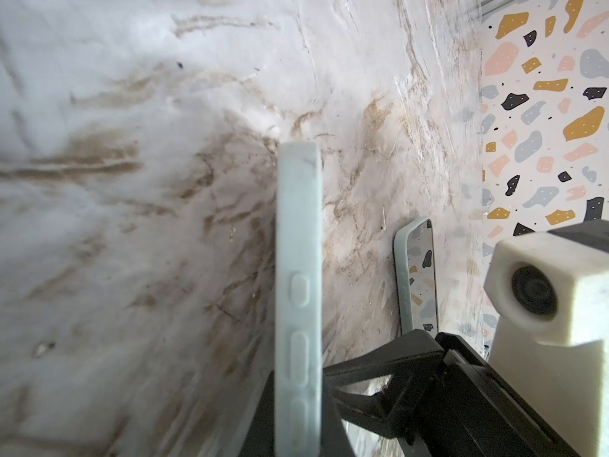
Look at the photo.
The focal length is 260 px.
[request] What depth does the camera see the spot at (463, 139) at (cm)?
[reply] The camera is 43.2 cm from the spot at (463, 139).
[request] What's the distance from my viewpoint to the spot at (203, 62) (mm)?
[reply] Approximately 98 mm.
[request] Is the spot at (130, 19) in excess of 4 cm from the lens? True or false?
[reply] True.
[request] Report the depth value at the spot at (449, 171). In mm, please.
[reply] About 371 mm from the camera.
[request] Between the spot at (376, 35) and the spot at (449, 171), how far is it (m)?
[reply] Around 0.229 m.
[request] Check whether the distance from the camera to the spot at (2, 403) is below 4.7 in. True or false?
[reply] True.
